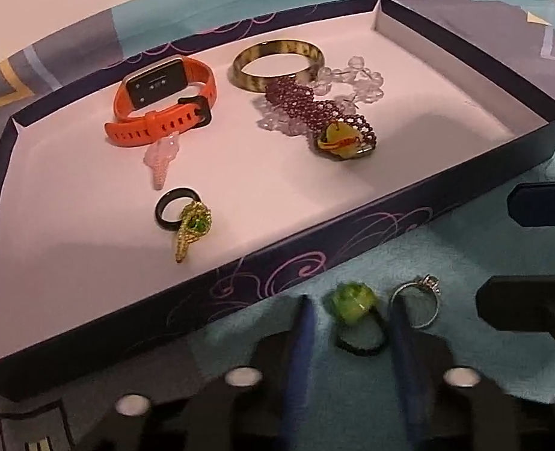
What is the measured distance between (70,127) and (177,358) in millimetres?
187

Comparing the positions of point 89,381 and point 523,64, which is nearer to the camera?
point 89,381

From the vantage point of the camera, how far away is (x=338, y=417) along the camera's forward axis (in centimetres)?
10.6

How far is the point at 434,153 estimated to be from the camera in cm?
17.1

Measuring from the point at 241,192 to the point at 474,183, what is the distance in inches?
4.06

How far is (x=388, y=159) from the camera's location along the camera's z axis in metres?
0.172

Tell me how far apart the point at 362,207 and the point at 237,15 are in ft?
0.927

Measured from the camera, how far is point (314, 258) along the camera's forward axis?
12.6 centimetres

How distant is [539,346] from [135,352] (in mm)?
149

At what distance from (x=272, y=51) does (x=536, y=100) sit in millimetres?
182

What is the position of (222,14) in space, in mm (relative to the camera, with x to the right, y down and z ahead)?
(-60, -195, 306)

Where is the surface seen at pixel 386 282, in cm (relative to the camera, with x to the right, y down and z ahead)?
(4.1, 2.2, 13.3)

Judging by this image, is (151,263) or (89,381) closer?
(89,381)

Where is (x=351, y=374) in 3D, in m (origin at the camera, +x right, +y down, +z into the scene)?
(0.023, 0.050, 0.114)

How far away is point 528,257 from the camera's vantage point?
12.9 centimetres

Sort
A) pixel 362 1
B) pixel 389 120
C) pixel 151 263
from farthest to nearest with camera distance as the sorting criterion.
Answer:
pixel 362 1 → pixel 389 120 → pixel 151 263

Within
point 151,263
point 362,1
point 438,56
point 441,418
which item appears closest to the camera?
point 441,418

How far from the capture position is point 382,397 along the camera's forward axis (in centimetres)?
10.8

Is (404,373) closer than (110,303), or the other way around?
(404,373)

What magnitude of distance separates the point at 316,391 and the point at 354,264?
5.2 centimetres

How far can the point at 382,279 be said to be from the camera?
0.134 metres

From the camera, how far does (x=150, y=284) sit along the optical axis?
0.144m

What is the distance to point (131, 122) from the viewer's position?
18.8 centimetres
